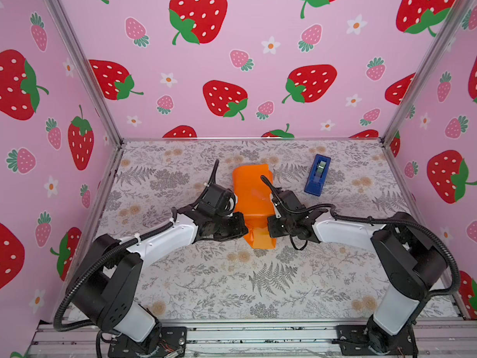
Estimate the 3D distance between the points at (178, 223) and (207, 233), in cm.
10.1
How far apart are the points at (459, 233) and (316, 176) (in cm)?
45.2
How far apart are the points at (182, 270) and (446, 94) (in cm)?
102.4
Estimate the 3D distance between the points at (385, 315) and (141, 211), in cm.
79.8
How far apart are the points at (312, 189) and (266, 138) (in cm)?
34.8
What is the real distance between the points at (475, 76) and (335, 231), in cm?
64.2
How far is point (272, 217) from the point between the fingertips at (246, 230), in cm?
9.2
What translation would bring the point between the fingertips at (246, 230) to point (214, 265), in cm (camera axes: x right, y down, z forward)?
-10.1, 11.3, 1.4
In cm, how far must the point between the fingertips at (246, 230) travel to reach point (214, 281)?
18.0
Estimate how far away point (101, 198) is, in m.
1.101
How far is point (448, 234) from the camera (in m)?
0.919
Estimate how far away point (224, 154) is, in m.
1.195
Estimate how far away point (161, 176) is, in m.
1.115
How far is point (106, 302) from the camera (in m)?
0.442
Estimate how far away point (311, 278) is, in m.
0.867
